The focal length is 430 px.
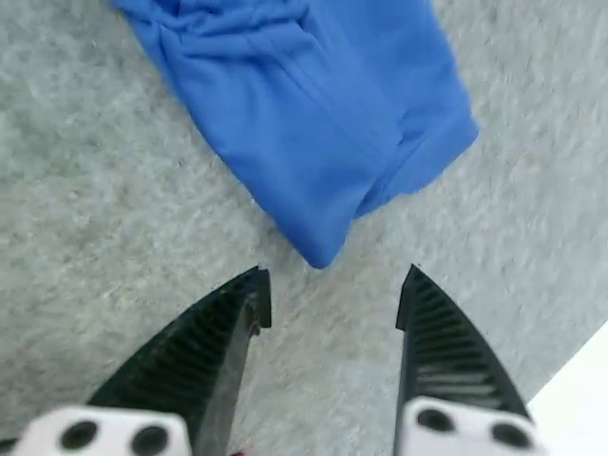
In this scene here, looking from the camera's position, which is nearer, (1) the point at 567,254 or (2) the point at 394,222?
(2) the point at 394,222

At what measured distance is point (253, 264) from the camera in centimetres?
22.5

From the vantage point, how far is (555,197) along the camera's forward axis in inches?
13.15

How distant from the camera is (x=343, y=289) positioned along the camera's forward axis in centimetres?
26.1

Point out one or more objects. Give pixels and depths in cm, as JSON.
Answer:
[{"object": "blue shirt", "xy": [313, 115], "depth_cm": 19.5}]

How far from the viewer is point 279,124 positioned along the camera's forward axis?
0.19 meters

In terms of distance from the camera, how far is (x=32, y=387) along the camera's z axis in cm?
19.1

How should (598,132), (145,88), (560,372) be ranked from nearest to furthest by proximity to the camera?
(145,88) < (598,132) < (560,372)

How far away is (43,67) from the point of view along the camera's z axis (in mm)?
156

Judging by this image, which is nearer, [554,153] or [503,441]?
[503,441]

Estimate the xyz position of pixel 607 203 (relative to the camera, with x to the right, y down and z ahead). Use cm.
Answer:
(26.9, -1.6, 37.6)

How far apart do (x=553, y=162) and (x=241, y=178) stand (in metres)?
0.25

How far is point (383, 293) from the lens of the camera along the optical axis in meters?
0.28

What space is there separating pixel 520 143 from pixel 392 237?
115mm

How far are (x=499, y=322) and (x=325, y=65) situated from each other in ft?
0.87

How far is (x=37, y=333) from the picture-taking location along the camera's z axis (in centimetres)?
18.5

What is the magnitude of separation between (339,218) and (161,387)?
0.439 feet

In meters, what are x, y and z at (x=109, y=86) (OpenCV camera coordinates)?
(-0.073, -0.052, 0.168)
